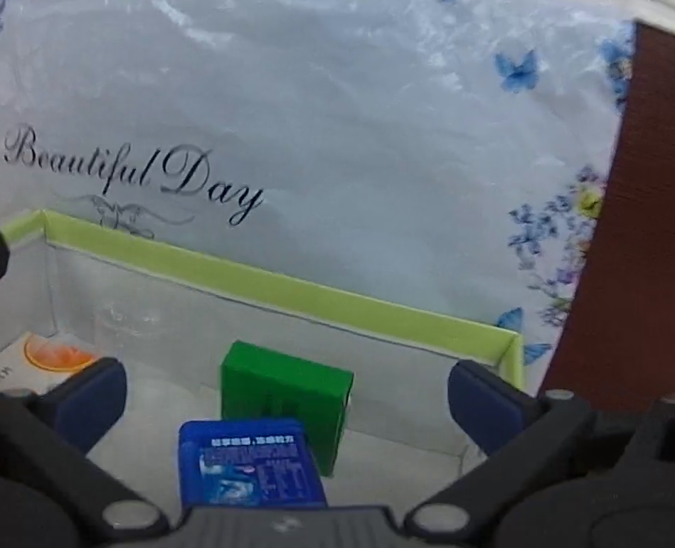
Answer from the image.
> Estimate the camera's range to the spot at [333, 89]. Report lengths in centimeters. Round it. Answer in JSON.
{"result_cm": 22}
> how far away is the spot at [335, 327] from the camera in this shot
Report lengths in centimeters. Round it. Answer in JSON.
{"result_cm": 25}
> Report the depth value at the spot at [104, 49]. Report lengths in centimeters. Round it. Answer in JSON.
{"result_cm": 23}
> What's the camera depth reading for the spot at [548, 125] in centimeters? Round it. Answer in JSON.
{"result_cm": 20}
